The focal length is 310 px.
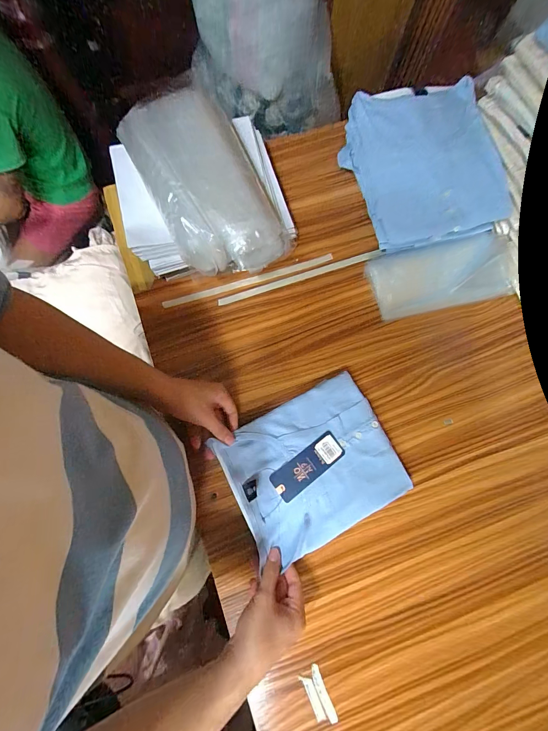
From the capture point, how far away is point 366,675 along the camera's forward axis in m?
0.447

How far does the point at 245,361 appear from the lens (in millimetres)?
531

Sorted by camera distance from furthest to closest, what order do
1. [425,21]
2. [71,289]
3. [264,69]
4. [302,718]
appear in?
[425,21] → [264,69] → [71,289] → [302,718]

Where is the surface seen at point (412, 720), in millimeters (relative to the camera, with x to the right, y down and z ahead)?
(196, 502, 435)

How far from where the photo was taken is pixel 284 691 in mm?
442

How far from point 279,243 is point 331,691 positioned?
672mm

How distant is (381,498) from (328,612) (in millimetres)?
188

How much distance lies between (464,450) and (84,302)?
0.852 meters

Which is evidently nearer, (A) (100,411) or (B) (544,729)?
(A) (100,411)

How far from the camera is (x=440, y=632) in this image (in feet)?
1.505

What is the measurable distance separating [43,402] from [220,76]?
1342mm

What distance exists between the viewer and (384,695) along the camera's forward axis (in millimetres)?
443

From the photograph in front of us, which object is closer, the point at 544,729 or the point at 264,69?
the point at 544,729

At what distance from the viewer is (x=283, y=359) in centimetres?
53.3

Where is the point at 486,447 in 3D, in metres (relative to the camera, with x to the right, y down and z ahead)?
(0.354, 0.136, 0.512)

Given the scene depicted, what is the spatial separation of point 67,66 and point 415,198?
3.779 ft

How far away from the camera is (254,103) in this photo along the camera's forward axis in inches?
41.21

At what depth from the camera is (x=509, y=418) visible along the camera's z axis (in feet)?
1.709

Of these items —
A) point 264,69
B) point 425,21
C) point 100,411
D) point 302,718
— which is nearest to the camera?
point 100,411

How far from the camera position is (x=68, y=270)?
743 millimetres

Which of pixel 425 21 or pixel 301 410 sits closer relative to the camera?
pixel 301 410

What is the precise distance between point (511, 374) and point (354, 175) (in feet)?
1.512

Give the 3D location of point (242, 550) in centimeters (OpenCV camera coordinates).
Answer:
(-4.8, 28.3, 47.0)
